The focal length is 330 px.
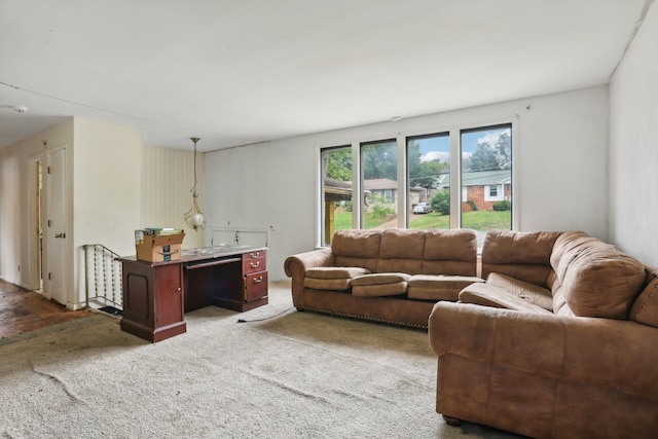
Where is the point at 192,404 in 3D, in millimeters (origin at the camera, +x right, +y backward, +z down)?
(-811, -1971, 1101)

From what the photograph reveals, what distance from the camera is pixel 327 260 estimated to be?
4230 mm

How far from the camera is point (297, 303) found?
380 centimetres

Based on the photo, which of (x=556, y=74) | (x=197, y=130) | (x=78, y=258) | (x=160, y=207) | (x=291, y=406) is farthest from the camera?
(x=160, y=207)

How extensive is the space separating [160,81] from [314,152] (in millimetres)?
2589

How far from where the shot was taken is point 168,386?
2.19 meters

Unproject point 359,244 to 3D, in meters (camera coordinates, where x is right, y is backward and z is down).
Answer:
(0.39, -4.22, 0.31)

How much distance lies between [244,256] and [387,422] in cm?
249

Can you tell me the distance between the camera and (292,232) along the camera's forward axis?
5551 mm

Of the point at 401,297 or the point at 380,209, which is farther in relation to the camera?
the point at 380,209

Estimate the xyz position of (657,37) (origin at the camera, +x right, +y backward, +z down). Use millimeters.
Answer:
(1978, -1994, -1096)

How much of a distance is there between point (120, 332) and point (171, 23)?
9.13 ft

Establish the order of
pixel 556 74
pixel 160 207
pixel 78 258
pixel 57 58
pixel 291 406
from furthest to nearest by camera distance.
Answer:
pixel 160 207, pixel 78 258, pixel 556 74, pixel 57 58, pixel 291 406

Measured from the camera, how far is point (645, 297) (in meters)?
1.47

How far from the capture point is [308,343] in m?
2.89

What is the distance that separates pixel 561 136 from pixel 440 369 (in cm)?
315

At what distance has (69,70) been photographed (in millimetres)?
2818

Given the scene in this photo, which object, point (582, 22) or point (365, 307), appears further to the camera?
point (365, 307)

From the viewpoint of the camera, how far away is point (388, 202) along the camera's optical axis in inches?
188

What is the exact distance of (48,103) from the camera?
3623 mm

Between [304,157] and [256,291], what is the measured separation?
242cm

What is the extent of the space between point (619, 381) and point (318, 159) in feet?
14.5
